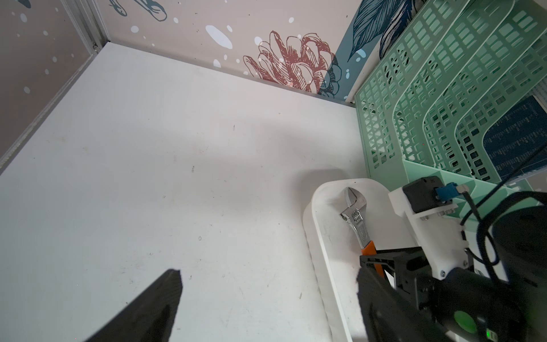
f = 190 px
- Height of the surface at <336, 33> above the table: 12.2 centimetres
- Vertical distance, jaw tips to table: 21.3 centimetres
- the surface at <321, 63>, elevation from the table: 5.5 centimetres
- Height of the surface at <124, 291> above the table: 0.0 centimetres
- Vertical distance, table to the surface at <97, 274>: 0.0 centimetres
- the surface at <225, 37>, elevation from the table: 5.0 centimetres
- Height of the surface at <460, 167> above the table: 7.6 centimetres
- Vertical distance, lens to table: 31.7 centimetres
